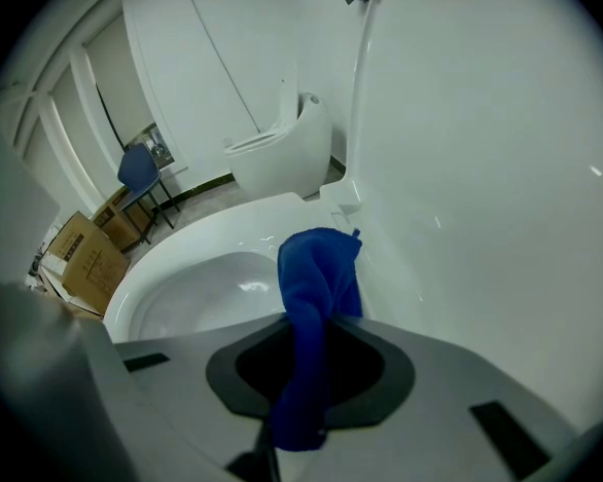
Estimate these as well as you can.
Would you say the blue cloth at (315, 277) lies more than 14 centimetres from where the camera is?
No

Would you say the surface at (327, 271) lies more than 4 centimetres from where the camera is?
Yes

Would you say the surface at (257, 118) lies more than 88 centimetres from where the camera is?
Yes

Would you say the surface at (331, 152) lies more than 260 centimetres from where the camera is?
No

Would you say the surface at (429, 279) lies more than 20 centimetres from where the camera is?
No

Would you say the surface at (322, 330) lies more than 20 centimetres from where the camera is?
No

